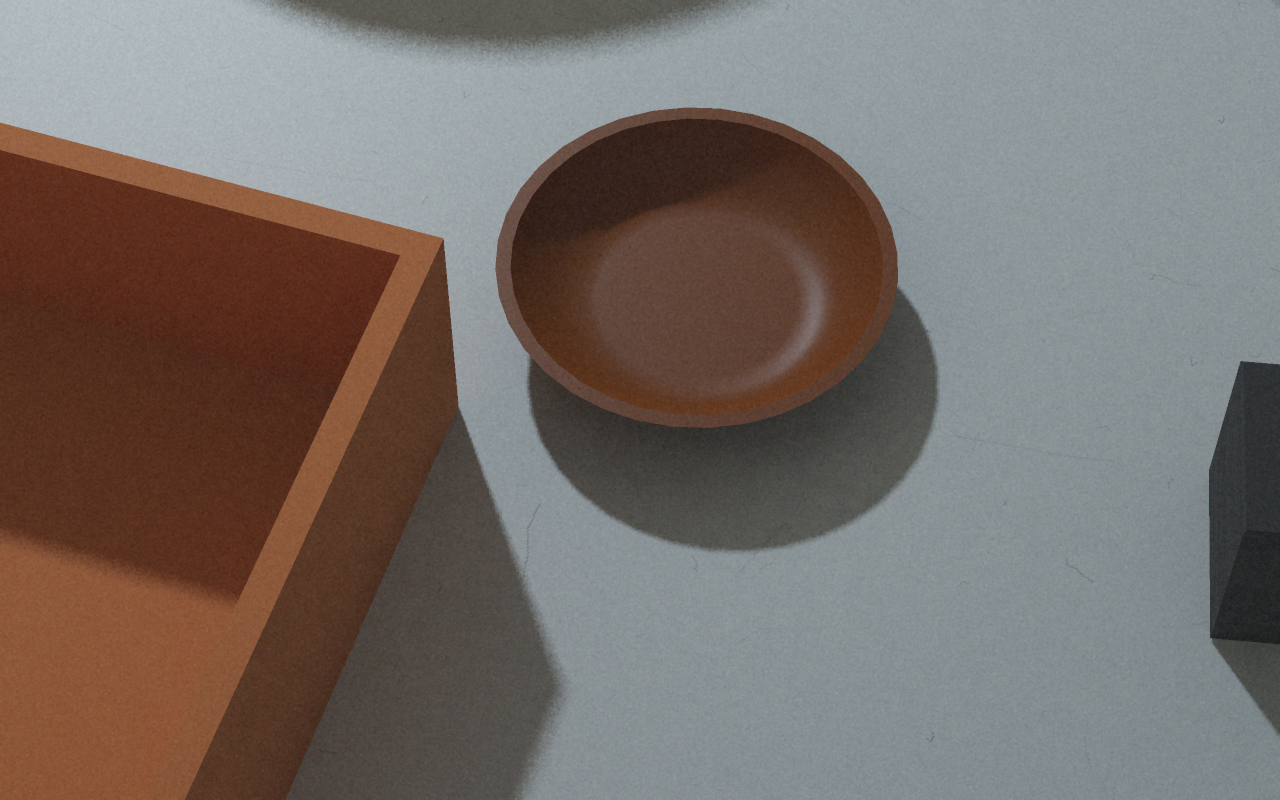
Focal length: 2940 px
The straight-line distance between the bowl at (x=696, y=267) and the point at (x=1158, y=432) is 9.8 cm.
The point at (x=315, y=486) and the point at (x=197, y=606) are 5.8 cm apart.
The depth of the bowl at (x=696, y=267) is 59.3 cm.
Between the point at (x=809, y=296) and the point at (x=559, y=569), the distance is 7.9 cm.
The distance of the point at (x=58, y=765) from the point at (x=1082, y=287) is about 22.4 cm.
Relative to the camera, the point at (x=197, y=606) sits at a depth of 54.9 cm.
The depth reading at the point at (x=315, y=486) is 50.4 cm.
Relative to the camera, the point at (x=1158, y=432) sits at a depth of 57.5 cm.
